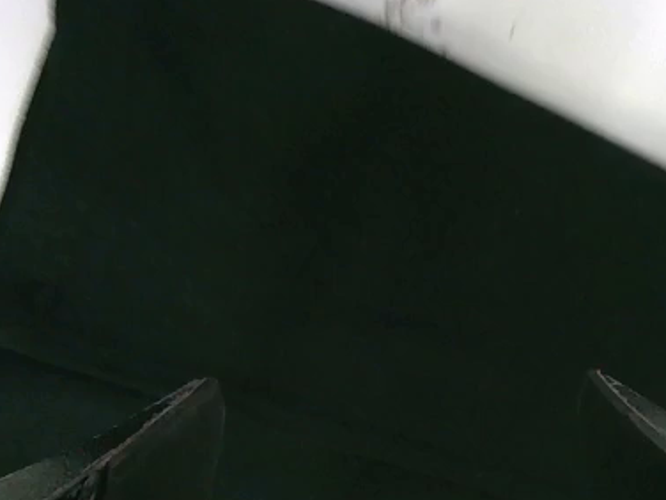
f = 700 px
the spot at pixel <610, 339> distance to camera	22.7 centimeters
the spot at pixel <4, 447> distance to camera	23.1 centimeters
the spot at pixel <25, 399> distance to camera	22.8 centimeters
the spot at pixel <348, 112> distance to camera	21.4 centimeters
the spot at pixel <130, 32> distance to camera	20.9 centimeters
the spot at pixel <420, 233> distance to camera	22.0 centimeters
